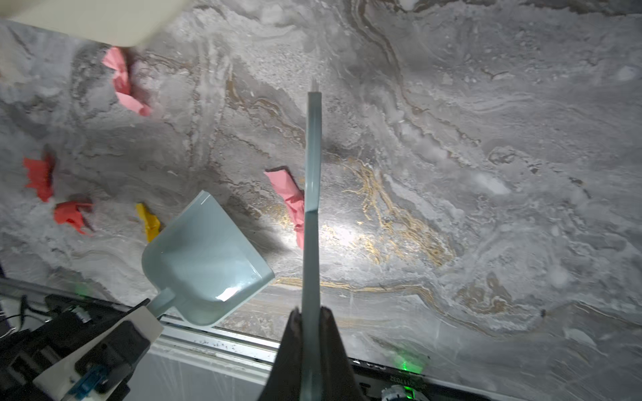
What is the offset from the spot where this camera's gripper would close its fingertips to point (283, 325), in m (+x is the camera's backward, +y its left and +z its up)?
(-0.240, 0.038, -0.131)

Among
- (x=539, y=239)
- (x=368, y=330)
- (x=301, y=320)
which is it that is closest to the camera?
(x=301, y=320)

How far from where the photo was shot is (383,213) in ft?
0.830

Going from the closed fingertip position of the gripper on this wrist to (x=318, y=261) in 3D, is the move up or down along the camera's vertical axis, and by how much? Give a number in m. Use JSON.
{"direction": "up", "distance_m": 0.023}

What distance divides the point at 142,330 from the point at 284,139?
214mm

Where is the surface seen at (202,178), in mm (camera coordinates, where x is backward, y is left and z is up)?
(-303, 145, 20)

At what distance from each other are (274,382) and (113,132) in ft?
1.309

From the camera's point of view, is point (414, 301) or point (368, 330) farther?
point (368, 330)

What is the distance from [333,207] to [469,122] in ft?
0.508

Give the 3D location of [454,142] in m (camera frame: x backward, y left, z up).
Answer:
(-0.217, -0.141, 0.048)

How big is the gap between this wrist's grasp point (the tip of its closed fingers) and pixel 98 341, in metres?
0.181

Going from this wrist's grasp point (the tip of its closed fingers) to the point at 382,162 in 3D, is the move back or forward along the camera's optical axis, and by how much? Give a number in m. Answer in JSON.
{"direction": "forward", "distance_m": 0.145}

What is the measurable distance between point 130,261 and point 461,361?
0.513 m

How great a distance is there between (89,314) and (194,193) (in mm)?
372

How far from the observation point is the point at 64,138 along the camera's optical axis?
13.77 inches

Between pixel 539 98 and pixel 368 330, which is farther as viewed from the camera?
pixel 368 330

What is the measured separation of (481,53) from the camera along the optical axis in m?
0.195

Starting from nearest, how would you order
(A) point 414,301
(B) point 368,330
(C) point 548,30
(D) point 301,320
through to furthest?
(D) point 301,320, (C) point 548,30, (A) point 414,301, (B) point 368,330

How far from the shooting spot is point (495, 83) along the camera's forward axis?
0.648 ft

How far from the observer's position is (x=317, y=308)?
87 millimetres

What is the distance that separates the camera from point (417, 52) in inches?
8.12

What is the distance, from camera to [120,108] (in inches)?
12.12

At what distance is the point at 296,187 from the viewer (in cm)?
27.1

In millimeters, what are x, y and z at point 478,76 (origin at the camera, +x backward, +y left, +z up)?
(-199, -151, 99)

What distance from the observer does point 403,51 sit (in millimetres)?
209

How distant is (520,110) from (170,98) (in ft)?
1.230

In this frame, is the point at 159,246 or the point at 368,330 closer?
the point at 159,246
